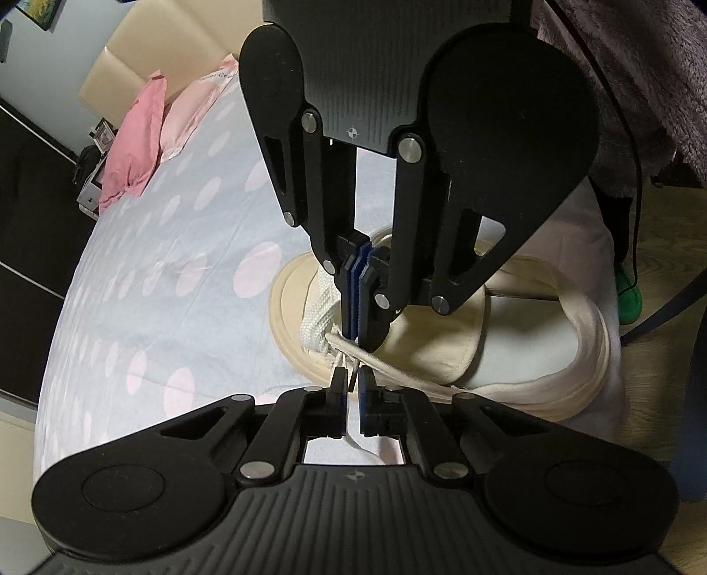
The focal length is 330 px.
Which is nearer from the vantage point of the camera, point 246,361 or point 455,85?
point 455,85

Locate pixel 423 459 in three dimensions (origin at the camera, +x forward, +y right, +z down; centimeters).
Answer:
(6.4, 1.5, 3.6)

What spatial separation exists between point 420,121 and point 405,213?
0.076ft

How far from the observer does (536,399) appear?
5.11 inches

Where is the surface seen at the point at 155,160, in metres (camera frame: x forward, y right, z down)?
(0.855, -0.644, -0.429)

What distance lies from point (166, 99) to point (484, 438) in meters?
1.31

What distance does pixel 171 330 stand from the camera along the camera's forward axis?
397 mm

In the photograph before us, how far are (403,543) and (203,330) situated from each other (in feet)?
1.21

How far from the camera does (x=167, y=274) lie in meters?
0.47

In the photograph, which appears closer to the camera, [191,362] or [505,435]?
[505,435]

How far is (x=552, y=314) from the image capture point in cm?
14.9

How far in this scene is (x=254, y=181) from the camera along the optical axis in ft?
1.45

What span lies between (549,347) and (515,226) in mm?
116

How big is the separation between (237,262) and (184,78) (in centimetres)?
116.1

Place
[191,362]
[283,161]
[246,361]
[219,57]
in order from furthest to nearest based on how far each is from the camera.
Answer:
[219,57] > [191,362] > [246,361] > [283,161]

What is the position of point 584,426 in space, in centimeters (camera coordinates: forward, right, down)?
(14.6, 13.5, 7.8)

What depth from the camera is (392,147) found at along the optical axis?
7.1 centimetres

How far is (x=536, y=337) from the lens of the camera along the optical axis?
0.15 m

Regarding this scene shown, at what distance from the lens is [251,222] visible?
39.7 centimetres

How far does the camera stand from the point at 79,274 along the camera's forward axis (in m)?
1.00

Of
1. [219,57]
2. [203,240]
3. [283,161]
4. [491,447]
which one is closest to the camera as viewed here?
[491,447]

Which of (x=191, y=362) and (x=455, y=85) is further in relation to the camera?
(x=191, y=362)

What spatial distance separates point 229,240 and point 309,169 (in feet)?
1.15
